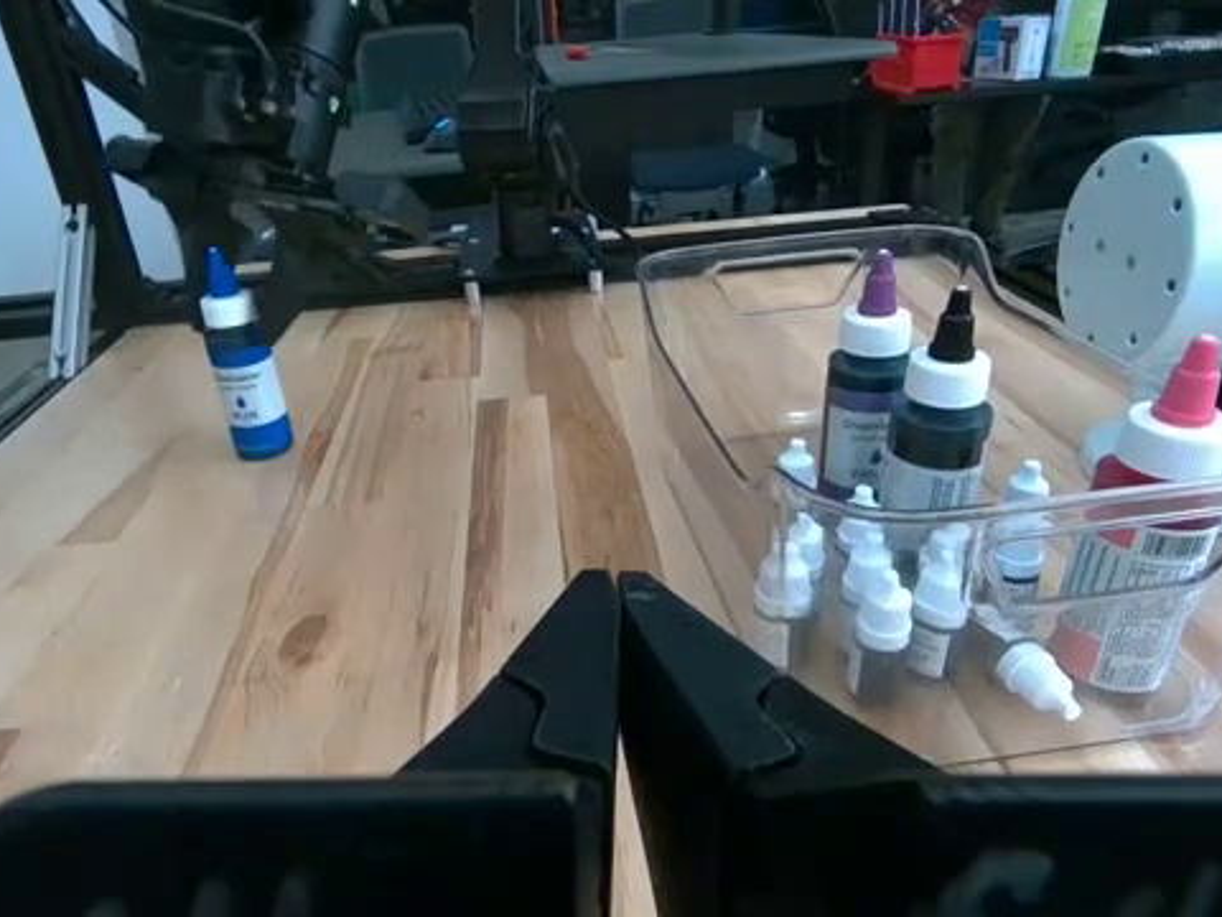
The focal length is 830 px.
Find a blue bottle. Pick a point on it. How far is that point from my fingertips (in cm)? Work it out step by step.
Where the fingertips would meet: pixel (625, 603), depth ≈ 10.9 cm
Blue bottle: pixel (238, 352), depth ≈ 45.6 cm
Forward = object depth - fingertip depth = 45.6 - 10.9 = 34.7 cm
Right of the fingertips ≈ -18.0 cm
Down from the fingertips ≈ -7.9 cm
Total distance = √(forward² + right² + down²) = √(34.7² + (-18.0)² + (-7.9)²) = 39.9 cm
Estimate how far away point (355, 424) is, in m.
0.518
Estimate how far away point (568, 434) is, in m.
0.484
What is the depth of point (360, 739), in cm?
29.2
